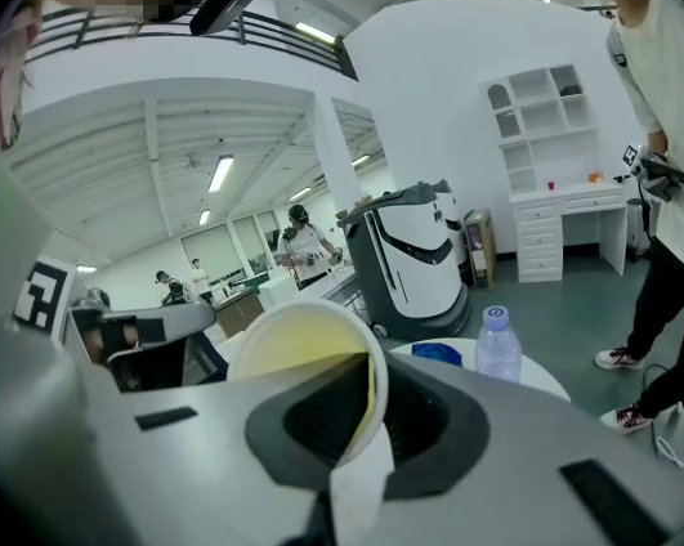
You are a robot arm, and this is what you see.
Query: depth from camera for the point at x=479, y=97
Result: ~115 cm
Query: Need depth of the point at x=375, y=251 from the camera.
Result: ~123 cm
Query: the depth at the point at x=316, y=183?
Result: ~515 cm
Query: Range to the point at x=343, y=126?
Result: ~283 cm
Query: How far back from the lens is the point at x=380, y=189?
Result: ~479 cm
